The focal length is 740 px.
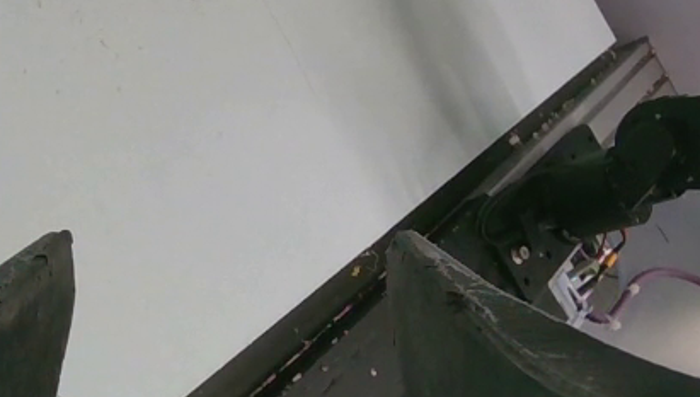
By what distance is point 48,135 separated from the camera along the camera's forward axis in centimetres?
35.7

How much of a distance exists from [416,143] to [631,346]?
260 mm

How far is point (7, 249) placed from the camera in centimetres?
33.0

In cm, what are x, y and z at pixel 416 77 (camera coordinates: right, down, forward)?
(4.8, -9.2, 56.8)

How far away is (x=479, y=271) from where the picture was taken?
553mm

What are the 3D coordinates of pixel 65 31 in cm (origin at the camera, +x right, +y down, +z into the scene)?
(-15.5, -9.1, 37.7)

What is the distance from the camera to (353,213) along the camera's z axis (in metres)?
0.488

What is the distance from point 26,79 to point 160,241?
111 millimetres

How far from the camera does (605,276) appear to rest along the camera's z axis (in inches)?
25.66

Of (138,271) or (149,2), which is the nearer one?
(138,271)

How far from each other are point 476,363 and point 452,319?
0.011 metres

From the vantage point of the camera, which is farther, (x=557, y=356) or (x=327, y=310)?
(x=327, y=310)

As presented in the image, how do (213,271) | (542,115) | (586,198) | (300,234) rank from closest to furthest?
(213,271) → (300,234) → (586,198) → (542,115)

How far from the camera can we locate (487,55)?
64.0cm

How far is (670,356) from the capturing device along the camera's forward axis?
686 mm

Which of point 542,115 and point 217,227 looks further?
point 542,115

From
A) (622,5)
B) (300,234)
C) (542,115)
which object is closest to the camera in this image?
(300,234)

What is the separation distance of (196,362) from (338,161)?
16.9 centimetres

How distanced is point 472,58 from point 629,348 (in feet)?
0.884

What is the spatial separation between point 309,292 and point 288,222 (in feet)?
0.143

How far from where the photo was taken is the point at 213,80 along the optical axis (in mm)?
437

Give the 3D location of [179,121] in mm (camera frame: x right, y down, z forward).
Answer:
(-99, -44, 413)

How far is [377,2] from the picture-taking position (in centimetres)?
56.0
